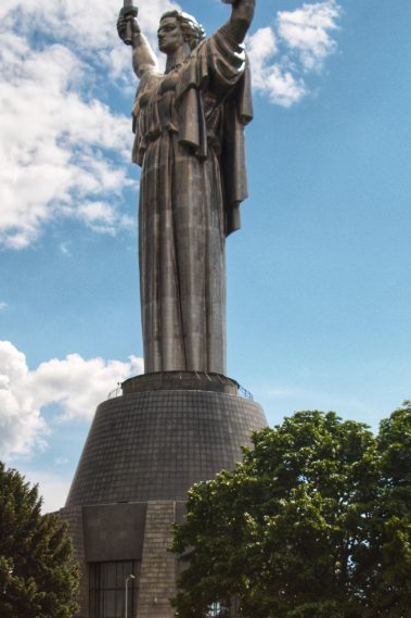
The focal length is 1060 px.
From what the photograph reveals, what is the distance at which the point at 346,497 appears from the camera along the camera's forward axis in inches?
928

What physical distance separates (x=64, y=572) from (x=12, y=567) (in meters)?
1.56

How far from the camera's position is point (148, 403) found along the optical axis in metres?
43.4

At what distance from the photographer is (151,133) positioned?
153 ft

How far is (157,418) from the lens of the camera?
42.8 m

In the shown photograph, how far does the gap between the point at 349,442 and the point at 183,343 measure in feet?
67.7

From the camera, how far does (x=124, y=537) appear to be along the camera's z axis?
40.8 meters

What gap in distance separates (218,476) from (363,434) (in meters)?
4.53

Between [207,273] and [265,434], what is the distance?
63.0 ft

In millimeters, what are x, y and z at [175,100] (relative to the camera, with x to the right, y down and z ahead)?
(-1286, -8842, 45389)

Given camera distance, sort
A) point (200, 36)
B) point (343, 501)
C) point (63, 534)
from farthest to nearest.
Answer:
1. point (200, 36)
2. point (63, 534)
3. point (343, 501)

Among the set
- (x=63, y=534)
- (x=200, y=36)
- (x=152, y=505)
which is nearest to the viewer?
(x=63, y=534)

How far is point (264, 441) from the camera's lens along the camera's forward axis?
87.2 feet

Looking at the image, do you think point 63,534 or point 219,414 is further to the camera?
point 219,414

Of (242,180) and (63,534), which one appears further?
(242,180)

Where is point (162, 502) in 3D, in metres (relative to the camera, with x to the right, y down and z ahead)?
(-1.67, 7.44, 40.42)

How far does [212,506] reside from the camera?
26.6 m

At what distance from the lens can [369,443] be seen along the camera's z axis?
24.6 m

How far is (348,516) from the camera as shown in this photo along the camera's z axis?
2196 cm

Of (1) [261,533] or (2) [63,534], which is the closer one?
(1) [261,533]

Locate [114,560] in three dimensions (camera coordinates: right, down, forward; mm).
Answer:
(-3613, 9973, 41500)

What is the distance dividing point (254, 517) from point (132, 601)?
1698 centimetres

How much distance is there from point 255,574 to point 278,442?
3441 millimetres
